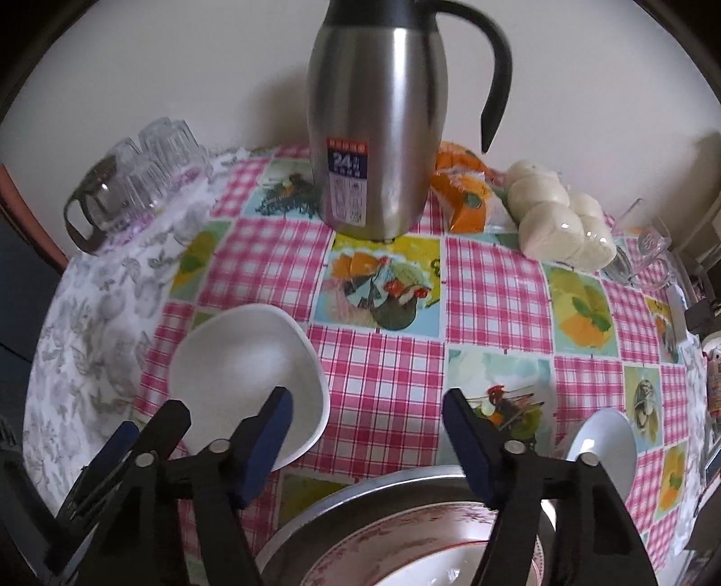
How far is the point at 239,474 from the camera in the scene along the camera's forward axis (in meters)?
0.066

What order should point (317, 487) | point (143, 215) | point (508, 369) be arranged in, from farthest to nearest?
point (143, 215) > point (508, 369) > point (317, 487)

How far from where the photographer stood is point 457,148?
12.05 inches

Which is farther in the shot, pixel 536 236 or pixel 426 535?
pixel 536 236

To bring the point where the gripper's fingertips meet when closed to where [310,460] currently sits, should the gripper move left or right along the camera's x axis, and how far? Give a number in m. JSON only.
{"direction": "left", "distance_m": 0.044}

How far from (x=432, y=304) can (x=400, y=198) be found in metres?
0.105

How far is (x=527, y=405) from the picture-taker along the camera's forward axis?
21.6 cm

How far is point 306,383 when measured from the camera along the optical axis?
0.175 meters

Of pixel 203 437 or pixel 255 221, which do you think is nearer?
pixel 203 437

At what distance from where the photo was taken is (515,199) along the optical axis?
0.278 metres

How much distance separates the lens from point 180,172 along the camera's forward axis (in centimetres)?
30.4

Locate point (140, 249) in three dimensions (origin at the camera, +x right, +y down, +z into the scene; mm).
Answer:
(-311, -94, 282)

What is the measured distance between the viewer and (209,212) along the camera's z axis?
30.5cm

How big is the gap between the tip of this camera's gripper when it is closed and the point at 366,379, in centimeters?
9.8

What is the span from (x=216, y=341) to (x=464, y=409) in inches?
6.77

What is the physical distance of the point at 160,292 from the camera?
0.833ft

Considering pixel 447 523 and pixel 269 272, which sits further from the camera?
pixel 269 272

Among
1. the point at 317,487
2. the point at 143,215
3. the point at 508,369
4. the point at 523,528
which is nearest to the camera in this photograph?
the point at 523,528

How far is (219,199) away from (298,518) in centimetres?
37.0

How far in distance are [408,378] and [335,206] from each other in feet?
0.578

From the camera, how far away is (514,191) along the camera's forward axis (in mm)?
278

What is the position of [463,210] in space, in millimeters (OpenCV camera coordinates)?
(103, -113, 264)

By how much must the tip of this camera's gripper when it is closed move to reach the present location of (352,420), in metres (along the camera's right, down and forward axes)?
(-0.012, 0.046, 0.082)

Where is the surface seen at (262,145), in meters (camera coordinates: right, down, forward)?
(-0.174, -0.291, 0.379)

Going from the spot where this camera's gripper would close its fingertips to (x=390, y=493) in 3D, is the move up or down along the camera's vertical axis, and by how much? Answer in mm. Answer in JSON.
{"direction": "down", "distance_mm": 65}

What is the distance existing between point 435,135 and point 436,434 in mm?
255

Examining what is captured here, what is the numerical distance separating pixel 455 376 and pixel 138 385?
314mm
